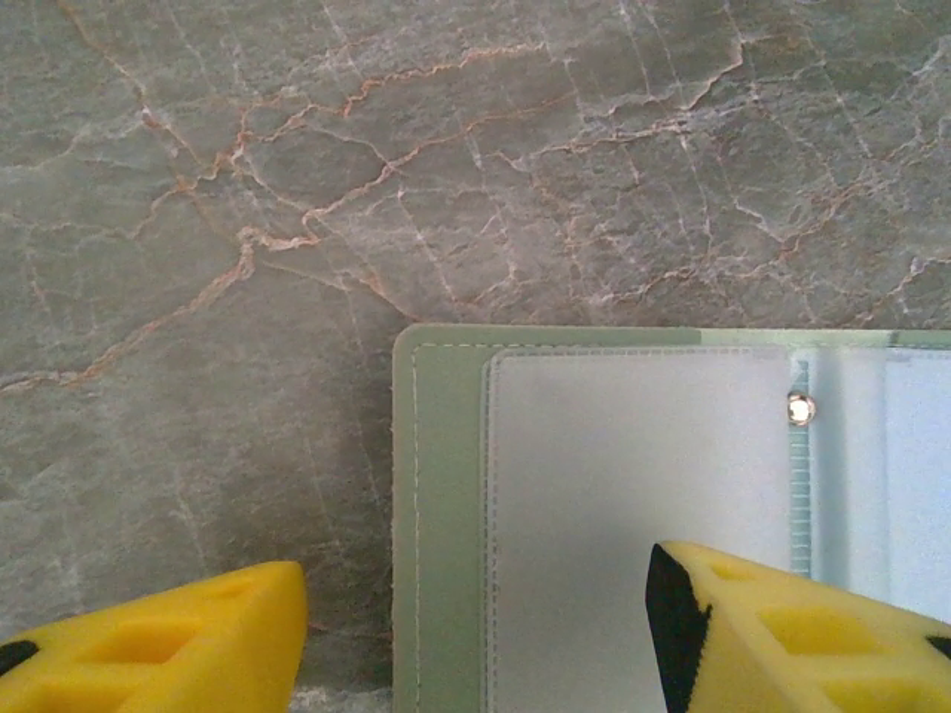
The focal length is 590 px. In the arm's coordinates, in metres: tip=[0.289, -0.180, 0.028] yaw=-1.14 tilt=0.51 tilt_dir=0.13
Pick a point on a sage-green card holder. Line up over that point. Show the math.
Sage-green card holder: pixel (559, 449)
Going straight down, the gripper lands at: (462, 545)
Error right in the picture ~ 0.018 m
Error up in the picture ~ 0.018 m
Picture right, in the arm's axes = (cos(yaw), sin(yaw)) = (cos(-1.14), sin(-1.14)) = (0.418, -0.909)
Picture up, in the arm's axes = (-sin(yaw), cos(yaw)) = (0.909, 0.418)
Move = error right * picture right + error up * picture up = 0.018 * (0.418, -0.909) + 0.018 * (0.909, 0.418) = (0.024, -0.009) m
Target = tip + move = (0.289, -0.180) + (0.024, -0.009) = (0.313, -0.189) m
Length of the move = sqrt(0.024**2 + (-0.009)**2) = 0.026 m
Lined up before the move (within 0.02 m)? 0.026 >= 0.02, so no
